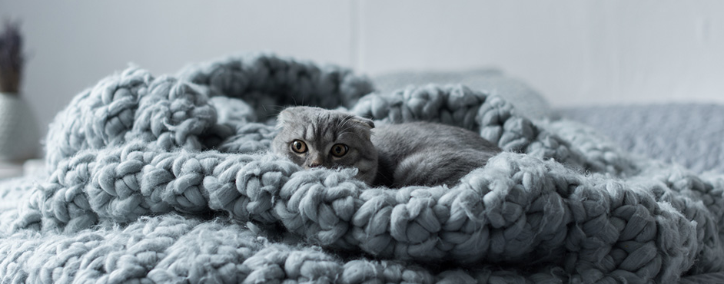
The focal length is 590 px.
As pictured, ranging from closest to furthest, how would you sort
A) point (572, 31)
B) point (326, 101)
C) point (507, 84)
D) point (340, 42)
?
point (326, 101)
point (507, 84)
point (572, 31)
point (340, 42)

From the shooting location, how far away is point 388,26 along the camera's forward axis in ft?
7.06

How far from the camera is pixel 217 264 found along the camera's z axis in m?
0.48

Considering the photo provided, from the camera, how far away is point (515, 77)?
5.34 feet

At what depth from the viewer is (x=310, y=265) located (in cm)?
48

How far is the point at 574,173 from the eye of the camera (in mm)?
594

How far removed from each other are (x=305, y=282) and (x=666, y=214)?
36 centimetres

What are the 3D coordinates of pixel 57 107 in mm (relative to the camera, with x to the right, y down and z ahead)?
(-1271, -146, 2440)

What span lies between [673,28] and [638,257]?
1355 millimetres

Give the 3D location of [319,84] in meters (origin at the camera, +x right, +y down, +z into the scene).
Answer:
(-0.08, -0.10, 1.05)

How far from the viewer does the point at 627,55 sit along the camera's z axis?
5.77ft

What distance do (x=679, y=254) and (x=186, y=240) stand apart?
18.0 inches

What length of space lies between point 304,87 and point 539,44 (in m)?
1.15

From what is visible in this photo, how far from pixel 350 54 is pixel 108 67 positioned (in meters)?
1.01

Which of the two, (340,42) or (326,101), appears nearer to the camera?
(326,101)

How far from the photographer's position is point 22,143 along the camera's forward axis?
193cm

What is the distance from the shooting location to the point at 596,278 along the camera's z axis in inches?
20.5

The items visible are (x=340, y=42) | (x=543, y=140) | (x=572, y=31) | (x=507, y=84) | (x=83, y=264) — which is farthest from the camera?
(x=340, y=42)

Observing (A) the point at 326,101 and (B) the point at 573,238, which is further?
(A) the point at 326,101

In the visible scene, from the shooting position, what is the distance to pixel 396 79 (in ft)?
5.20

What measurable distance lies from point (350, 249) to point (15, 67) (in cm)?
191

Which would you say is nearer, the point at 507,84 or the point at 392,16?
the point at 507,84

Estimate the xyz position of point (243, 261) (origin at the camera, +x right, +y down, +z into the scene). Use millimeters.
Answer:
(-101, 102, 500)
